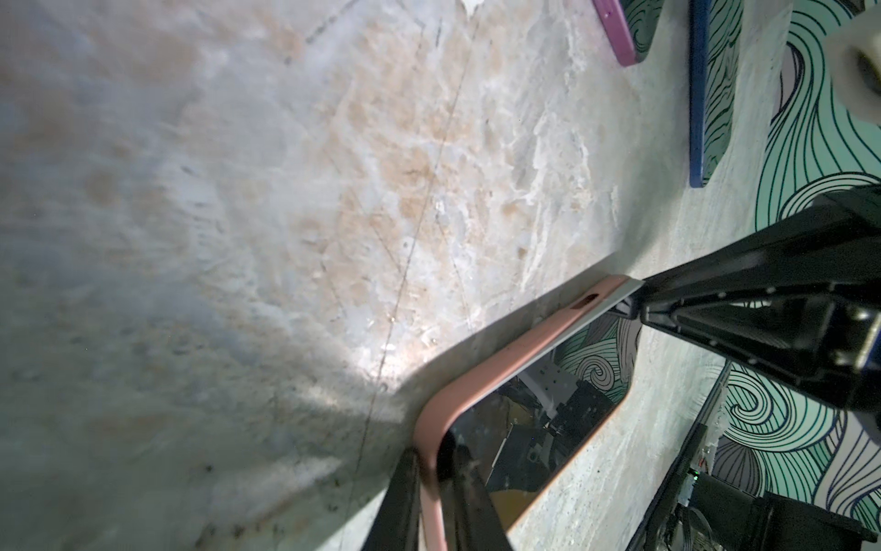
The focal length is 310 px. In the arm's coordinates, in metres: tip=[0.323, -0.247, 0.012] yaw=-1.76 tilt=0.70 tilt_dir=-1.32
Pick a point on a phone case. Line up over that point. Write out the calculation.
Phone case: pixel (469, 389)
Spot straight below the gripper: (431, 462)
Gap right in the image ≈ 0.013 m
Gap up in the image ≈ 0.020 m
Image right, in the arm's axes = (cos(yaw), sin(yaw)) = (cos(-1.76), sin(-1.76)) = (-0.188, -0.982)
Image up, in the arm's axes = (-sin(yaw), cos(yaw)) = (0.982, -0.188)
Move = gap right · image right + gap up · image up = 0.013 · (-0.188, -0.982) + 0.020 · (0.982, -0.188) = (0.017, -0.017) m
Goal = tip + move = (0.323, -0.247) + (0.017, -0.017) = (0.340, -0.264) m
Distance to move = √(0.017² + (-0.017)²) = 0.024 m
Lined up before moving (within 0.02 m)? 0.024 ≥ 0.02, so no
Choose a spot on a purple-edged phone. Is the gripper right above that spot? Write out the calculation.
Purple-edged phone: pixel (625, 33)
Spot straight below the gripper: (431, 462)
Gap right in the image ≈ 0.099 m
Gap up in the image ≈ 0.137 m
Image right, in the arm's axes = (cos(yaw), sin(yaw)) = (cos(-1.76), sin(-1.76)) = (-0.188, -0.982)
Image up, in the arm's axes = (-sin(yaw), cos(yaw)) = (0.982, -0.188)
Move = gap right · image right + gap up · image up = 0.099 · (-0.188, -0.982) + 0.137 · (0.982, -0.188) = (0.116, -0.123) m
Goal = tip + move = (0.323, -0.247) + (0.116, -0.123) = (0.439, -0.370) m
Distance to move = √(0.116² + (-0.123)²) = 0.169 m
Lined up (within 0.02 m)? 0.169 ≥ 0.02, so no
